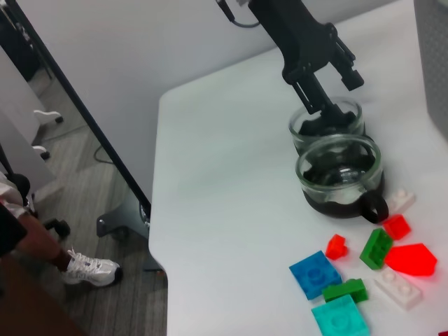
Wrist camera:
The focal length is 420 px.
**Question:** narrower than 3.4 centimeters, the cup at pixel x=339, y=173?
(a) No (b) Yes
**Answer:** a

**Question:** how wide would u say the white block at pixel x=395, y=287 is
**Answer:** 1.7 centimeters

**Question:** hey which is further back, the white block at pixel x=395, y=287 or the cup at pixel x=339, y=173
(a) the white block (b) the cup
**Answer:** b

